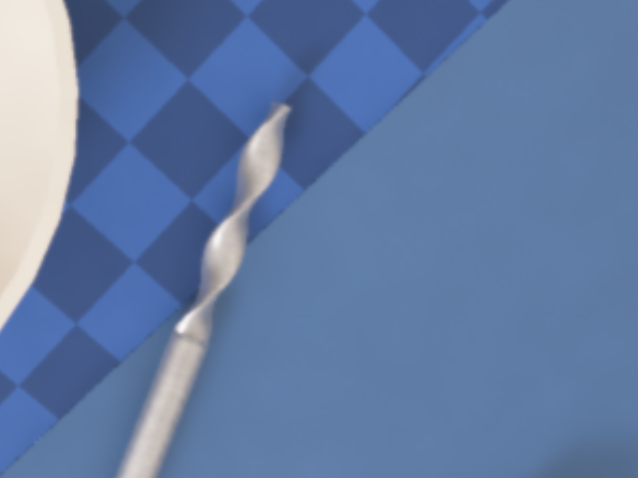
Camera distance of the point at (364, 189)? 224 millimetres
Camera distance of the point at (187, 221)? 217 millimetres
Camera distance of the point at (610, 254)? 240 millimetres
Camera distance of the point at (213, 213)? 218 millimetres
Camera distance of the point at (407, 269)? 229 millimetres
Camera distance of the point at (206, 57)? 212 millimetres
